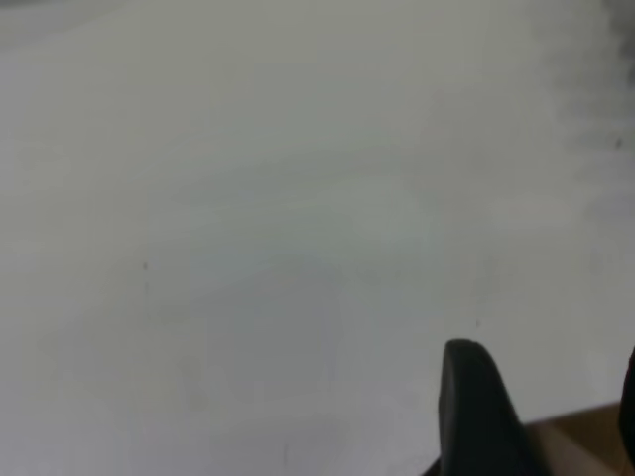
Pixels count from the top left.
(1) How far is the spot at pixel 353,413 located from the spot at pixel 185,367 (millimetres)? Digits only.
Solution: 143
(2) How far is the spot at pixel 21,213 from me, looking through this camera (millimetres)? Digits only.
Solution: 562
(3) At what distance from the camera does the spot at pixel 353,413 appear (millimetres)? Digits only.
Solution: 490
